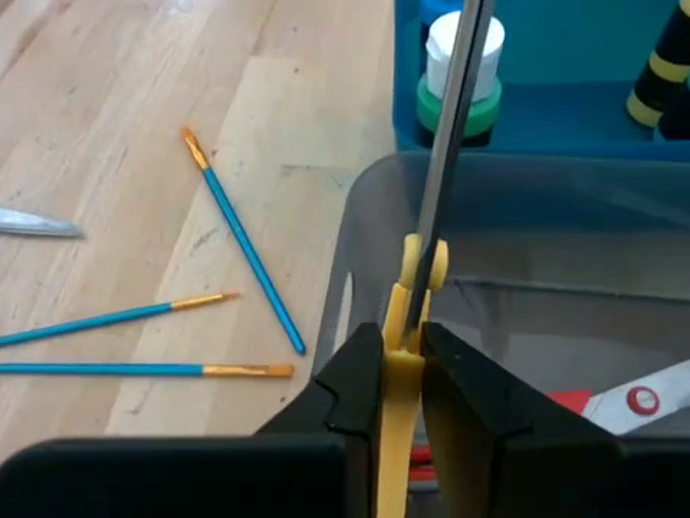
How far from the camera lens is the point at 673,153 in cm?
18.1

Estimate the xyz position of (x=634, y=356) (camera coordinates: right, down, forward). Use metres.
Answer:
(0.126, 0.042, 0.199)

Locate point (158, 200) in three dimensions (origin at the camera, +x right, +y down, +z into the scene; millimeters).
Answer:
(-109, -34, 275)

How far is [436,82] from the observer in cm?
17.6

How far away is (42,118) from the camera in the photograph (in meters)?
0.325

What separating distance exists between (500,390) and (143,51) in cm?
37.6

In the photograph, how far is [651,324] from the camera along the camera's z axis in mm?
205

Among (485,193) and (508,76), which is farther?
(508,76)

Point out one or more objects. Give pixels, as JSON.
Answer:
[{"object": "blades", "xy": [457, 87]}]

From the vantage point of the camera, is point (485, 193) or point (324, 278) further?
point (324, 278)

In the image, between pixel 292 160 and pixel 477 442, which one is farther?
pixel 292 160

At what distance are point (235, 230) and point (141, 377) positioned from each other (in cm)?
8.7

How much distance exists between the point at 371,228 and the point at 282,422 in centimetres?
11.7

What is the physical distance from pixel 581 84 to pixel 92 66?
0.342 metres

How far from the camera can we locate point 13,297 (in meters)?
0.252

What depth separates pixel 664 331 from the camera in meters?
0.203

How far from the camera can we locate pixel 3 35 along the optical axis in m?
0.384

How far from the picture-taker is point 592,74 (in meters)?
0.280
